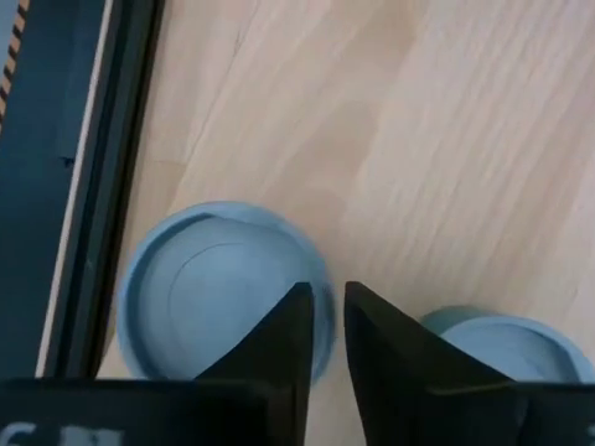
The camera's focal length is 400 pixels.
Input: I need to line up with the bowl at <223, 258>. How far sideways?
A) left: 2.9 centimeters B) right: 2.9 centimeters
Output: A
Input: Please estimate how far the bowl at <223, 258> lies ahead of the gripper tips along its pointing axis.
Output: 1.0 centimeters
